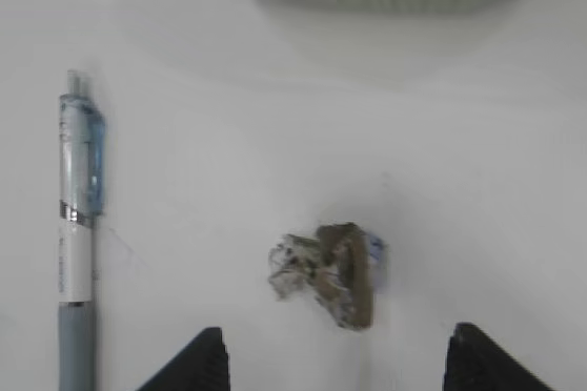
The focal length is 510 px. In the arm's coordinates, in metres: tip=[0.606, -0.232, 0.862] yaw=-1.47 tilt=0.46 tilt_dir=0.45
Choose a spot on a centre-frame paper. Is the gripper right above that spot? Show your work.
Centre-frame paper: at (335, 271)
Going straight down, the gripper lands at: (356, 308)
Offset right in the image ~ -0.007 m
Offset up in the image ~ 0.013 m
Image right, in the arm's axes = (cos(yaw), sin(yaw)) = (cos(-1.47), sin(-1.47)) = (0.101, -0.995)
Image up, in the arm's axes = (-sin(yaw), cos(yaw)) = (0.995, 0.101)
Move = offset right * image right + offset up * image up = -0.007 * (0.101, -0.995) + 0.013 * (0.995, 0.101) = (0.012, 0.008) m
Target = tip + move = (0.606, -0.232) + (0.012, 0.008) = (0.618, -0.224) m
Distance to move = sqrt(0.012**2 + 0.008**2) = 0.014 m
Lined up (within 0.02 m)? 0.014 < 0.02, so yes
